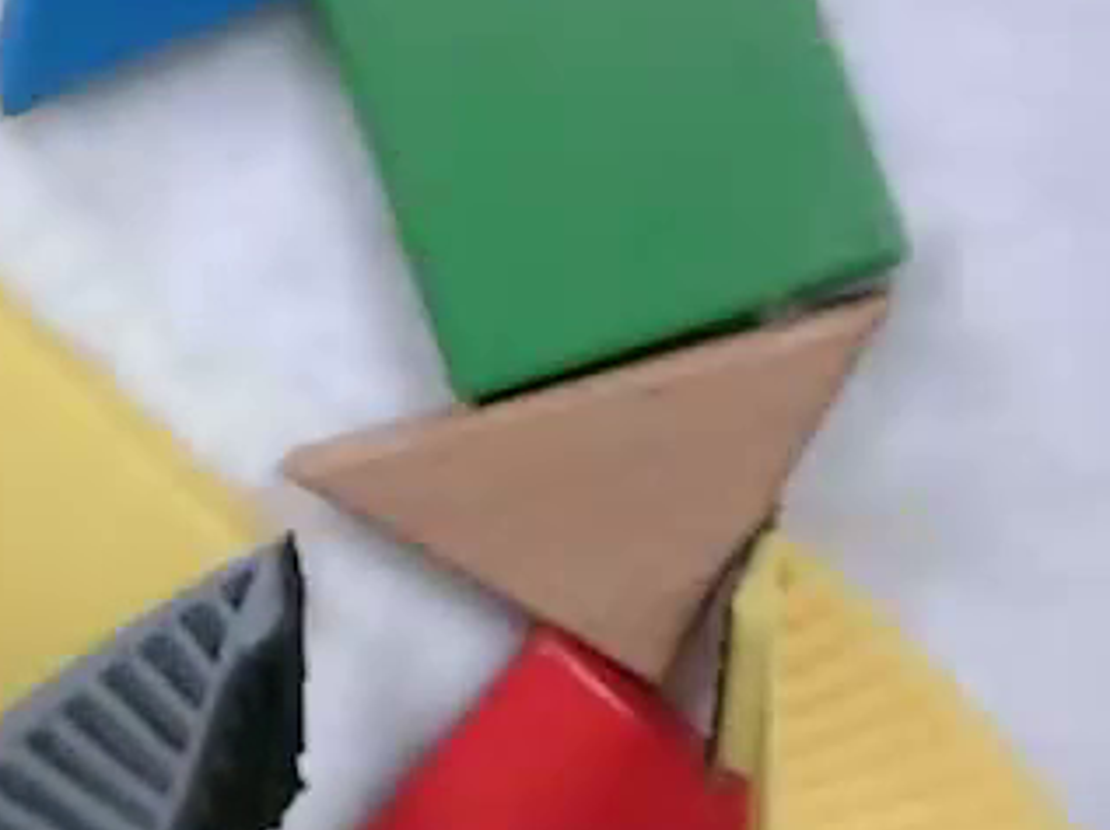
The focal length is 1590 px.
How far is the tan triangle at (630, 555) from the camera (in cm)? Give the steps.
Actual span ≈ 2.6 cm
Opposite edges: (583, 378), (665, 683)
Span in the image = √((665 − 583)² + (683 − 378)²) = 316 px
Distance from the camera = focal length × actual span / span in the image = 1590 × 2.6 / 316 = 13.1 cm
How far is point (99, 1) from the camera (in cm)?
12.9
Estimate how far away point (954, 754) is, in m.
0.107
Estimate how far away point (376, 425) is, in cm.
13.5
